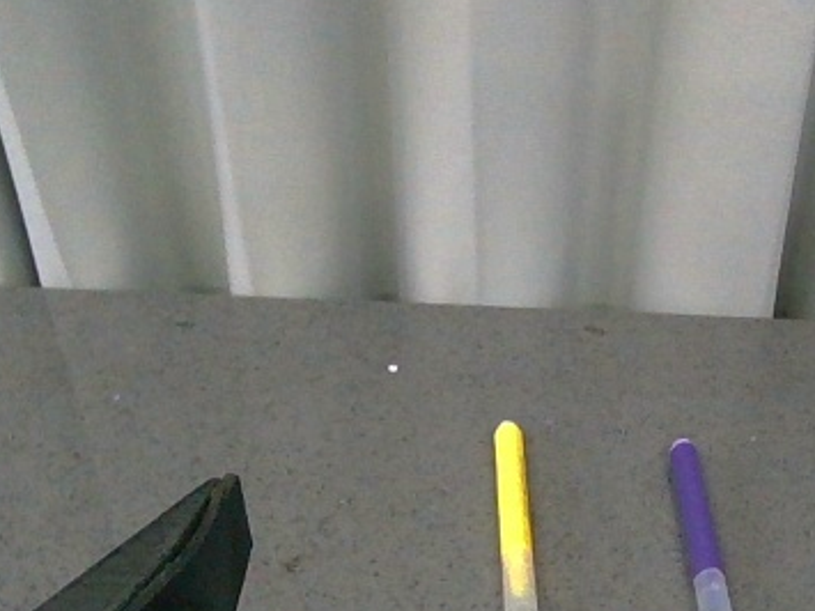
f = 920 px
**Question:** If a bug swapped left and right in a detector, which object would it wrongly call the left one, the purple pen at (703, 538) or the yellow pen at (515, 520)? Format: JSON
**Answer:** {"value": "the purple pen"}

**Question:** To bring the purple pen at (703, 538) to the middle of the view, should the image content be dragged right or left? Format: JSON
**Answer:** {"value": "left"}

